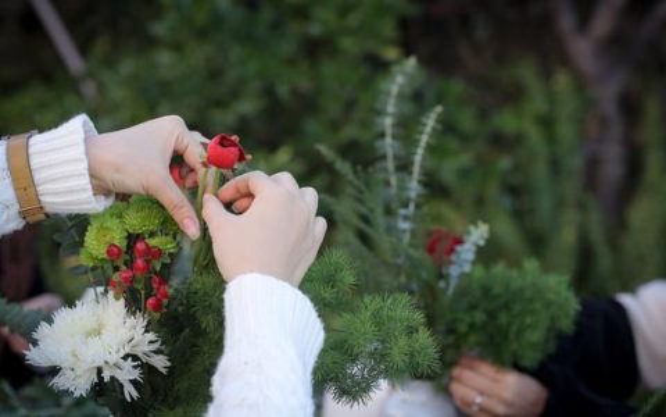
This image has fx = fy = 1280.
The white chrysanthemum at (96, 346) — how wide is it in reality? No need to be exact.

99 mm

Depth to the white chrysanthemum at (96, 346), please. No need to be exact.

965 mm

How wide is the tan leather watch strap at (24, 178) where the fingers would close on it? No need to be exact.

16 mm

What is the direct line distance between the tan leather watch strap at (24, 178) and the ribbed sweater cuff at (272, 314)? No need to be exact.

251 mm

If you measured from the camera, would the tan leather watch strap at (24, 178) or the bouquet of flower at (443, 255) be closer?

the tan leather watch strap

